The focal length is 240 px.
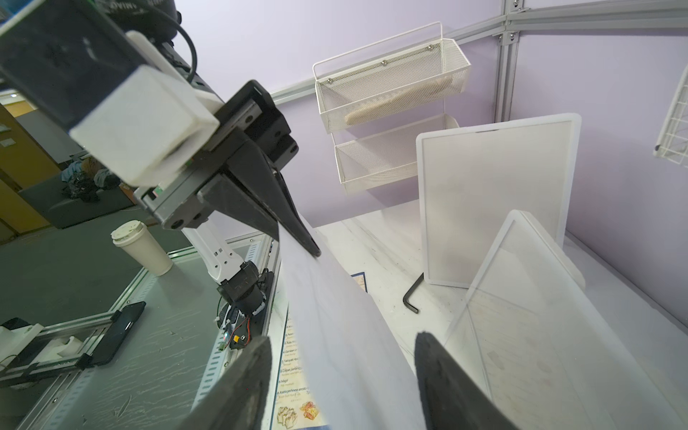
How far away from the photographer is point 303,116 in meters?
0.672

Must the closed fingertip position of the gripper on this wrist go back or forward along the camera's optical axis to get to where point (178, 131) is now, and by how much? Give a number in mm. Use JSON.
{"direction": "back", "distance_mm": 17}

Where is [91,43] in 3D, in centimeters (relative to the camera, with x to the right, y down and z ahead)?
(-7.0, -4.4, 6.8)

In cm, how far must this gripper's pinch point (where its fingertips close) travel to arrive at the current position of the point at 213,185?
11.3

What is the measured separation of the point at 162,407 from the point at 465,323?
60.5 centimetres

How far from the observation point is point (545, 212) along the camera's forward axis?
40.2 cm

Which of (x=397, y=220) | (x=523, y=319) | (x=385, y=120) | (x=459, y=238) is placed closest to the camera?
(x=523, y=319)

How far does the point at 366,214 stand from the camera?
2.652 ft

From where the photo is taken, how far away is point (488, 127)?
39.1 centimetres

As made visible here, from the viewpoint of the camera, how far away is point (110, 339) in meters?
0.657

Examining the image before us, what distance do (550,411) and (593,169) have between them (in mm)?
492

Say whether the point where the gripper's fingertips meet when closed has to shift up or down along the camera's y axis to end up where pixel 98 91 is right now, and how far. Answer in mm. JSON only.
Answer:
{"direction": "up", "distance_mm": 82}

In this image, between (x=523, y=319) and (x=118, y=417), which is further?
(x=118, y=417)

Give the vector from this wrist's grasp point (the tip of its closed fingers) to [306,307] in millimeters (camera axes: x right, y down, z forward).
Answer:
(-16, -9, 16)

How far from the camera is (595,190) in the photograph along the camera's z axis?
47.8cm

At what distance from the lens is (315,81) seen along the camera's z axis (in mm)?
595

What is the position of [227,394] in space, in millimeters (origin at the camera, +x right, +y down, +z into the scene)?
(-31, 47, 66)

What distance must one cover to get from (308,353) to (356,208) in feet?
2.445

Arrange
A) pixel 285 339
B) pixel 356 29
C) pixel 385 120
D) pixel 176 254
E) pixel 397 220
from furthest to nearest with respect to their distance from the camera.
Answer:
1. pixel 176 254
2. pixel 397 220
3. pixel 385 120
4. pixel 356 29
5. pixel 285 339

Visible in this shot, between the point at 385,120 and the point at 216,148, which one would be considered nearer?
the point at 216,148

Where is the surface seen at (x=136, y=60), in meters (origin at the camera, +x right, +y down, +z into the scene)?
(-0.060, -0.041, 0.072)

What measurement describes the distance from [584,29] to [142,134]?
0.642m

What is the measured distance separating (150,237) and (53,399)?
15.94 inches

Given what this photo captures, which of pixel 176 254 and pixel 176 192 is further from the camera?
pixel 176 254

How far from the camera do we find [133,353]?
61.9cm

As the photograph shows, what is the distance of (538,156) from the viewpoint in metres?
0.379

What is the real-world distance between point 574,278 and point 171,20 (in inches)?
12.71
